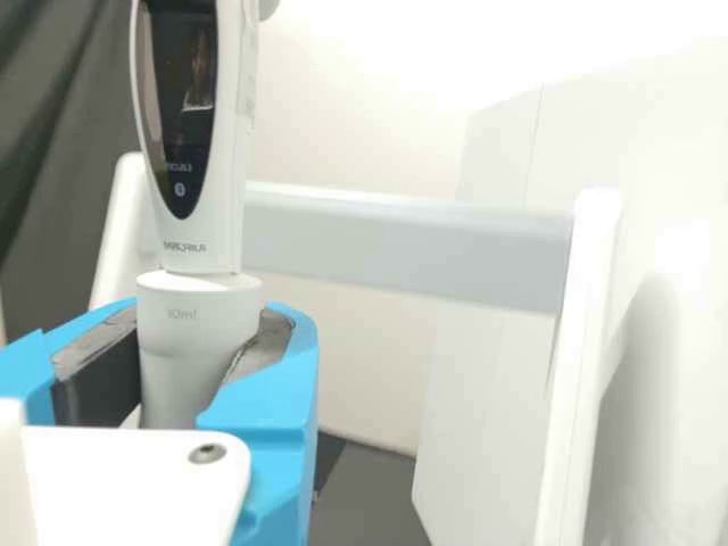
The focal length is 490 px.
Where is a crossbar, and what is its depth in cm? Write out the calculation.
Location: (421, 251)
Endpoints: (400, 291), (410, 200)
Size in pixels = sqrt((410 - 400)^2 + (291 - 200)^2) = 92 px
Physical size ≈ 5.0 cm
Depth = focal length * physical size / size in pixels = 490 * 5.0 / 92 = 26.6 cm
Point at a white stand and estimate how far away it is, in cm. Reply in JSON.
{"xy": [582, 296], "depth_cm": 23.7}
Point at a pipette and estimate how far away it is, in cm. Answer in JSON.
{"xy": [223, 188], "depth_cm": 10.4}
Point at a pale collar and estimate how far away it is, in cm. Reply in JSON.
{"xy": [199, 308], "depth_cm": 10.3}
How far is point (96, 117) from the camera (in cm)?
100.7
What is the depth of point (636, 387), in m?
0.267
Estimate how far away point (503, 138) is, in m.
0.426
